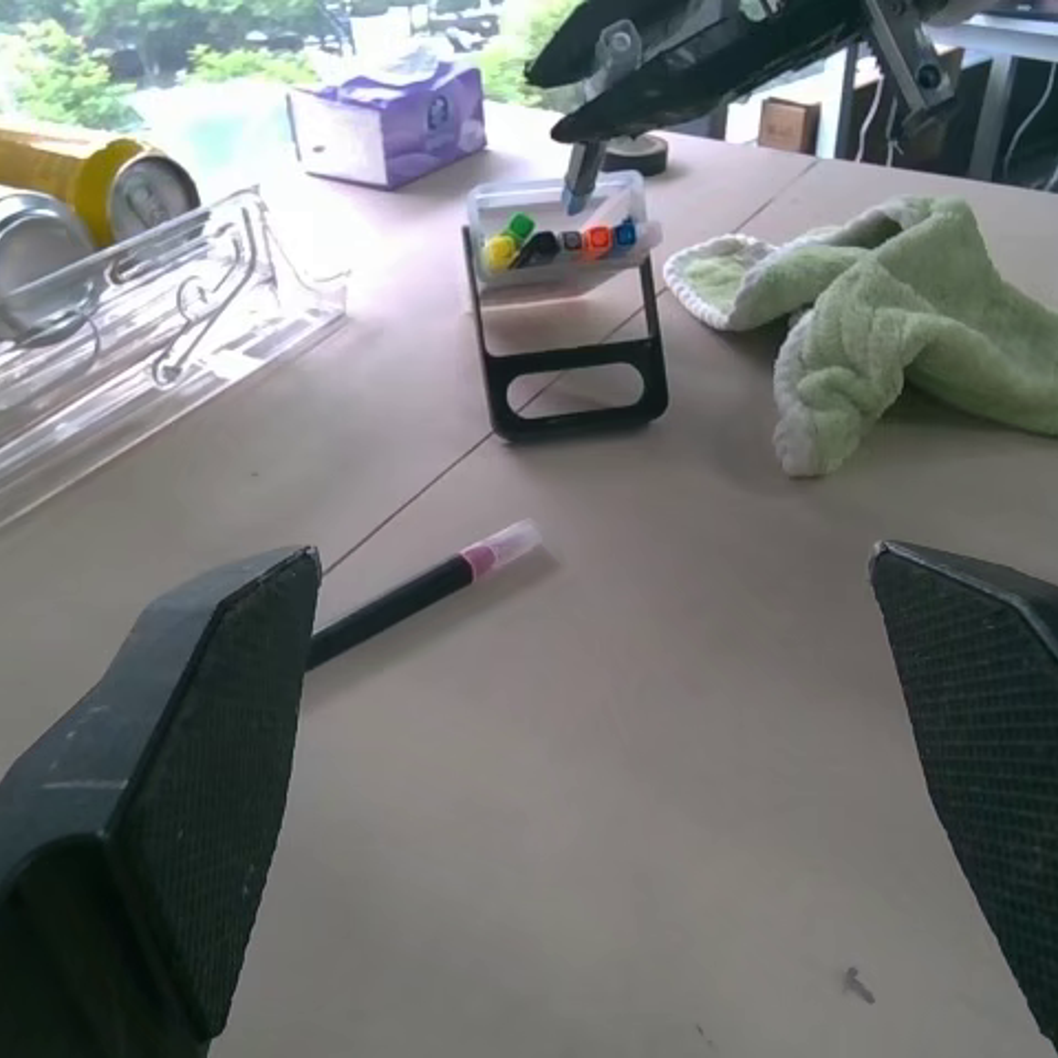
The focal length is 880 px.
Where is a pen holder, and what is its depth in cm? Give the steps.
Position in the image: (532, 252)
Edge pixels: (556, 181), (579, 431)
Span in pixels = sqrt((579 - 556)^2 + (431 - 181)^2) = 251 px
Real span: about 10.0 cm
Distance = focal length * real span / span in pixels = 880 * 10.0 / 251 = 35.1 cm
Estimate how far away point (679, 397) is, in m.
0.390
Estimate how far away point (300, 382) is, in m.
0.415
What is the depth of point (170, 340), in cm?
38.9
